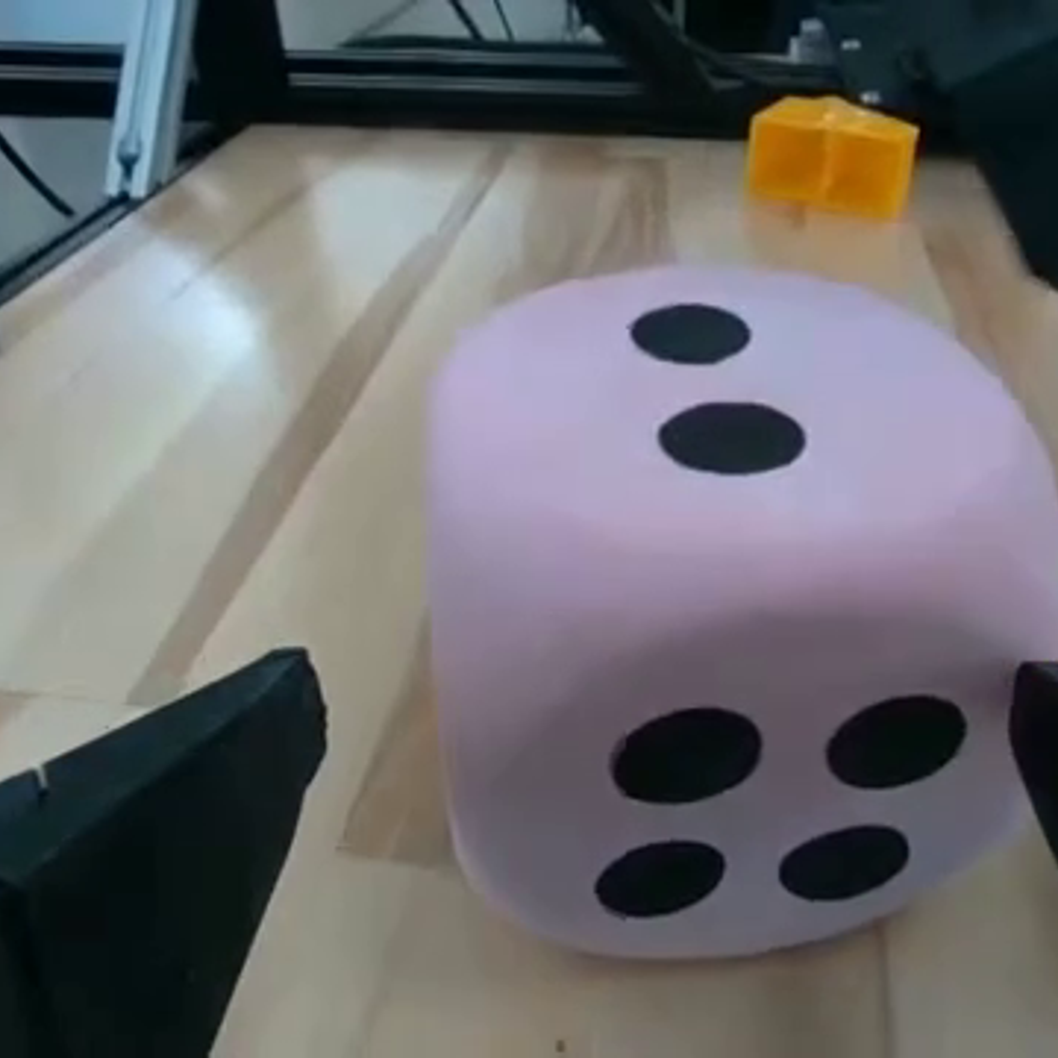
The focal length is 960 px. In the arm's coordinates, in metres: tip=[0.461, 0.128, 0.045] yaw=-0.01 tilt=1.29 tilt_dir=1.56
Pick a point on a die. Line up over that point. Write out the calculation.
Die: pixel (750, 586)
Where the gripper would land: (672, 698)
Error right in the image ≈ 0.007 m
Error up in the image ≈ -0.002 m
Image right, in the arm's axes = (cos(yaw), sin(yaw)) = (cos(-0.01), sin(-0.01)) = (1.000, -0.010)
Image up, in the arm's axes = (-sin(yaw), cos(yaw)) = (0.010, 1.000)
Move = error right * image right + error up * image up = 0.007 * (1.000, -0.010) + (-0.002) * (0.010, 1.000) = (0.007, -0.002) m
Goal = tip + move = (0.461, 0.128) + (0.007, -0.002) = (0.468, 0.126) m
Length of the move = sqrt(0.007^2 + (-0.002)^2) = 0.007 m
Lined up before the move (within 0.02 m)? 0.007 < 0.02, so yes
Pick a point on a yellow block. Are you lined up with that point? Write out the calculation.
Yellow block: pixel (830, 151)
Where the gripper would land: (672, 698)
Error right in the image ≈ 0.090 m
Error up in the image ≈ 0.322 m
Image right, in the arm's axes = (cos(yaw), sin(yaw)) = (cos(-0.01), sin(-0.01)) = (1.000, -0.010)
Image up, in the arm's axes = (-sin(yaw), cos(yaw)) = (0.010, 1.000)
Move = error right * image right + error up * image up = 0.090 * (1.000, -0.010) + 0.322 * (0.010, 1.000) = (0.093, 0.321) m
Goal = tip + move = (0.461, 0.128) + (0.093, 0.321) = (0.554, 0.449) m
Length of the move = sqrt(0.093^2 + 0.321^2) = 0.334 m
Lined up (within 0.02 m)? 0.334 >= 0.02, so no
